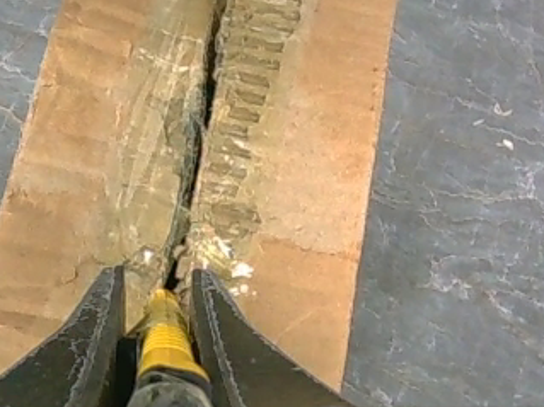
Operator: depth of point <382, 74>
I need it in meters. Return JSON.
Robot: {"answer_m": 0.214}
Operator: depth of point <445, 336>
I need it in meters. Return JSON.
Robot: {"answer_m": 0.417}
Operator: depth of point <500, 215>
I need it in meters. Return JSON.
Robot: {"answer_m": 0.446}
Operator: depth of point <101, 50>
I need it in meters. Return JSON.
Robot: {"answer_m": 0.204}
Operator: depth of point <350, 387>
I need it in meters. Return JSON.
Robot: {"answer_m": 0.398}
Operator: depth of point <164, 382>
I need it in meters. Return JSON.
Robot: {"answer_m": 0.092}
